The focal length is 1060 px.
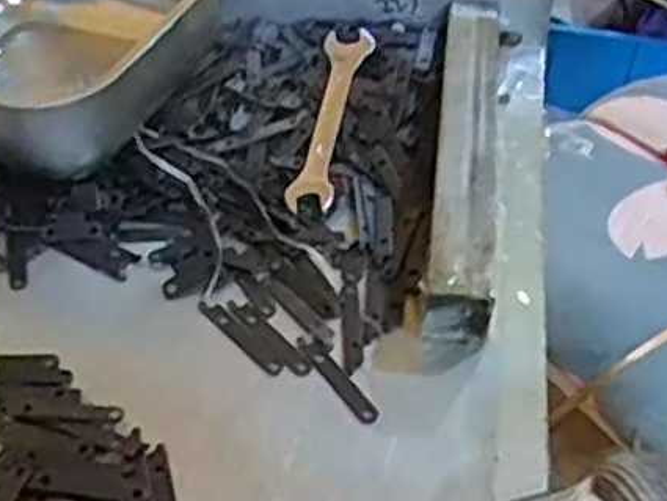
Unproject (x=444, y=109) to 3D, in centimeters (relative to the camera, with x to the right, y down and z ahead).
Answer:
(5.9, -7.5, 56.5)

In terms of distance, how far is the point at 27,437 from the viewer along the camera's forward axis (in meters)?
0.43

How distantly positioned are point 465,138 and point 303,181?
0.278 ft

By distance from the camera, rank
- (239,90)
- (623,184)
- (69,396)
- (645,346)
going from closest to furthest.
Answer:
(69,396) < (239,90) < (645,346) < (623,184)

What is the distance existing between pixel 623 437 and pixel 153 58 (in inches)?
18.28

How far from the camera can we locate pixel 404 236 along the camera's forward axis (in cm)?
52.5

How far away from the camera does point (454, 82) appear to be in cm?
57.6

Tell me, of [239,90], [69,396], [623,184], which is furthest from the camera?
[623,184]

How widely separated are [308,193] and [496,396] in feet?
0.49

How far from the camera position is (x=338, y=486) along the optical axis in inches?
16.85

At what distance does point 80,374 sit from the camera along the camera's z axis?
46.4cm

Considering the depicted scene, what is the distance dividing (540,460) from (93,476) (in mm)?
179

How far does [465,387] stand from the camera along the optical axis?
0.46 metres

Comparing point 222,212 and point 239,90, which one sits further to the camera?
point 239,90

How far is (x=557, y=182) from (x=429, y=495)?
22.39 inches

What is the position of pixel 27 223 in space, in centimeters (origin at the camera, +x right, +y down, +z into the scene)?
(-15.3, -1.3, 52.7)

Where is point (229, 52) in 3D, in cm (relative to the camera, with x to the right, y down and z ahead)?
(-6.2, -11.8, 63.5)

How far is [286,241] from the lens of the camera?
0.52 metres

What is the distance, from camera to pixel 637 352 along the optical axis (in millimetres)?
835

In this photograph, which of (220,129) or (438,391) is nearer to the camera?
(438,391)

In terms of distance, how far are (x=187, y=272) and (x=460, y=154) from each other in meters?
0.15

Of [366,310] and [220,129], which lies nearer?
[366,310]

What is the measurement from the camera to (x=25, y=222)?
527mm
